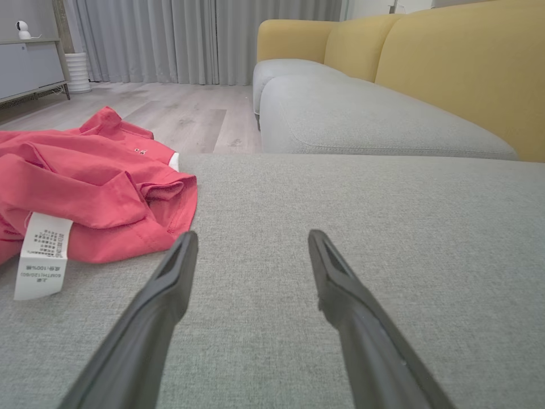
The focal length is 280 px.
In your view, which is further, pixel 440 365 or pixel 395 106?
pixel 395 106

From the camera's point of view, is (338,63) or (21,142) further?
(338,63)

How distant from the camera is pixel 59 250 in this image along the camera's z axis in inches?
6.74

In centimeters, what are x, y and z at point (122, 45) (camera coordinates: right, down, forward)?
(-176.2, -188.0, 317.9)

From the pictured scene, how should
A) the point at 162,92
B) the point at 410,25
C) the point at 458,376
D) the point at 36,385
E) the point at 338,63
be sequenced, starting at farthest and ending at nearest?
the point at 162,92 → the point at 338,63 → the point at 410,25 → the point at 458,376 → the point at 36,385

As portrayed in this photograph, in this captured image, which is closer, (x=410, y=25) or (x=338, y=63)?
(x=410, y=25)

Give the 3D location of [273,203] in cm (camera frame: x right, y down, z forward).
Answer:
(0.1, -0.1, 27.9)

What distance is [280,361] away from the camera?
5.91 inches

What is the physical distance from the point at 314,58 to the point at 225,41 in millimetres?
1282

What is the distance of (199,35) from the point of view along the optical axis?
3198 mm

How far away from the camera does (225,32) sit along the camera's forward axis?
3217 mm

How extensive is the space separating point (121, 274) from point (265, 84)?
5.212 feet

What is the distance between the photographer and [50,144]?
228mm

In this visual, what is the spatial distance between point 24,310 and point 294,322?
17.6cm

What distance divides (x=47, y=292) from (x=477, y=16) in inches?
49.49

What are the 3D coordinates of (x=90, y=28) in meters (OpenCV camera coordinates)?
(-2.090, -2.040, 3.051)

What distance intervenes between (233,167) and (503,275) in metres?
0.287

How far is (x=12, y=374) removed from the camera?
0.131 m

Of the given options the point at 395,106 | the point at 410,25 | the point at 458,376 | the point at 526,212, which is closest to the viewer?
the point at 458,376

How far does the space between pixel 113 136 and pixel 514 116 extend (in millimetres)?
927

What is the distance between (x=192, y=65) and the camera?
3.341 m

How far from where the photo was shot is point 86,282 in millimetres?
183

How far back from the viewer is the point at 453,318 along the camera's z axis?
0.178 meters
